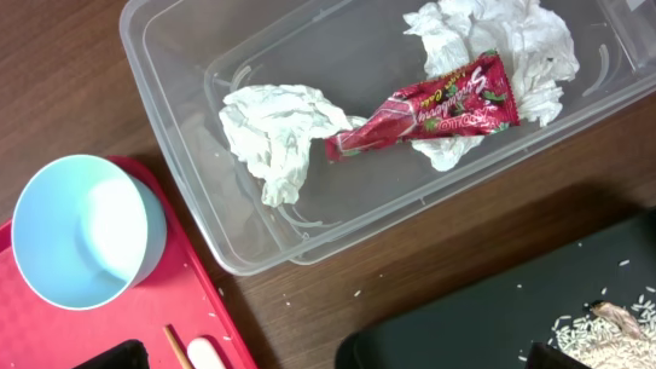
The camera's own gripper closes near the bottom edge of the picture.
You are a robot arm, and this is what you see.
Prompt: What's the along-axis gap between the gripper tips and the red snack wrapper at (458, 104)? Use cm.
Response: Around 20.7 centimetres

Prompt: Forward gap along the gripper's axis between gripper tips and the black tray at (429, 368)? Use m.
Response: Around 0.152 metres

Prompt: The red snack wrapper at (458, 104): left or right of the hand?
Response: Right

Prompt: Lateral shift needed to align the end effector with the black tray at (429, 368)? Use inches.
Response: 2.8 inches right

